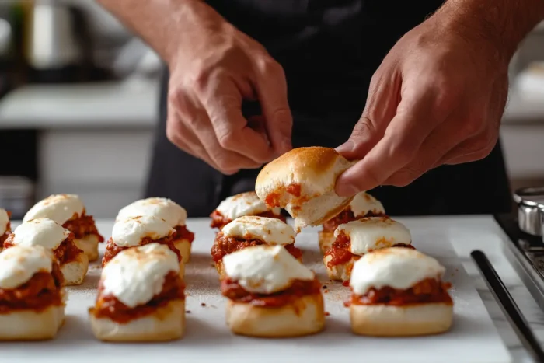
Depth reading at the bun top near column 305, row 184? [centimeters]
The bun top near column 305, row 184 has a depth from the camera of 71.5cm.

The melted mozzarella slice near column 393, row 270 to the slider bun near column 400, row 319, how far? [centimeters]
Measured point to point, the melted mozzarella slice near column 393, row 270 and the slider bun near column 400, row 319 are 2.9cm apart.

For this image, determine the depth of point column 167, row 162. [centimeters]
Along the camera's viewing axis, point column 167, row 162 is 101.5cm out.

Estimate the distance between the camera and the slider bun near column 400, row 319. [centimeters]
From the lens, the slider bun near column 400, row 319 is about 65.5cm away.

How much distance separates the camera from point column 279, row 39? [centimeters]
Seen from the camera, point column 279, row 39 lies at a depth of 94.5cm.

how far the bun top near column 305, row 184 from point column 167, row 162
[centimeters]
The distance from the bun top near column 305, row 184 to point column 167, row 162 is 32.1cm.

